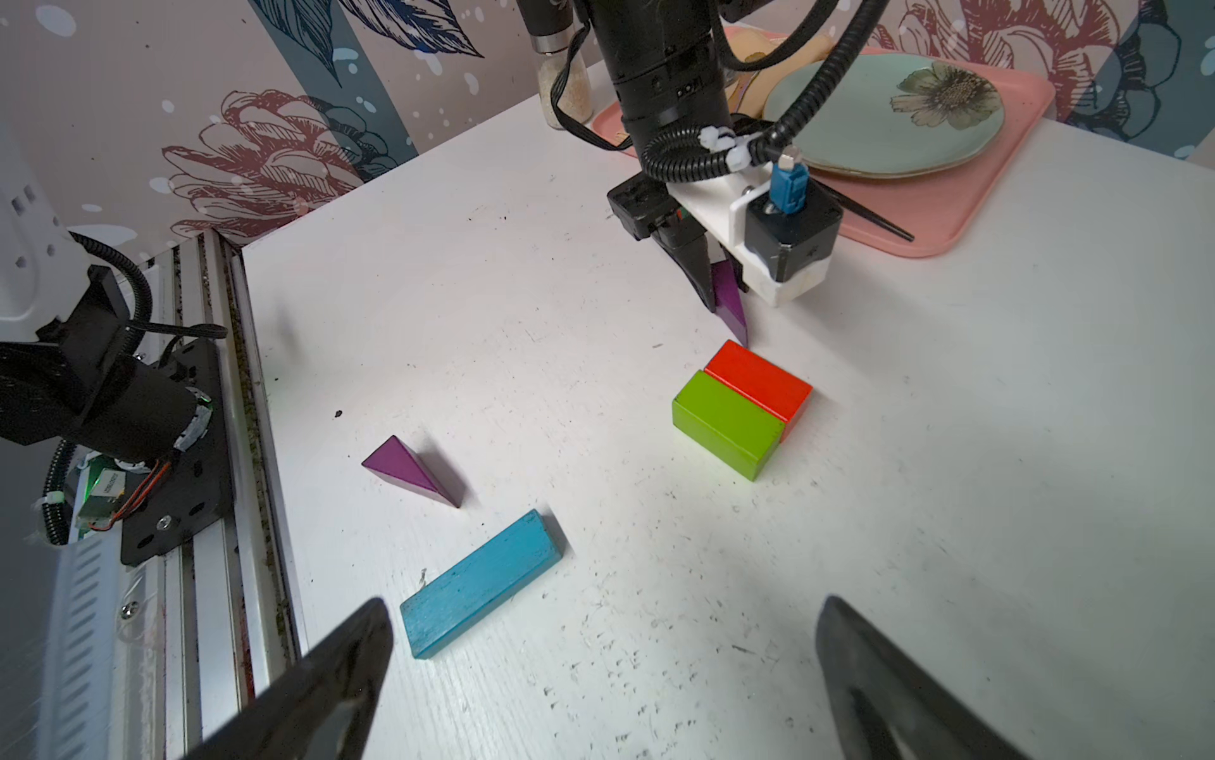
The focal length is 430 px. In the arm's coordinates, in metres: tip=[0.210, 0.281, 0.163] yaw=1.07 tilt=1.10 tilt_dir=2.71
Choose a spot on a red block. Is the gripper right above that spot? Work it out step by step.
Red block: at (740, 370)
Going straight down, the gripper lands at: (646, 669)
Error right in the picture ≈ 0.068 m
Error up in the picture ≈ 0.146 m
Picture right, in the arm's axes = (cos(yaw), sin(yaw)) = (cos(1.07), sin(1.07)) = (0.480, 0.877)
Picture up, in the arm's axes = (-sin(yaw), cos(yaw)) = (-0.877, 0.480)
Move = error right × picture right + error up × picture up = 0.068 × (0.480, 0.877) + 0.146 × (-0.877, 0.480) = (-0.095, 0.130) m
Goal = tip + move = (0.210, 0.281) + (-0.095, 0.130) = (0.115, 0.411) m
Length of the move = √((-0.095)² + 0.130²) = 0.161 m
Lined up (within 0.02 m)? 0.161 ≥ 0.02, so no
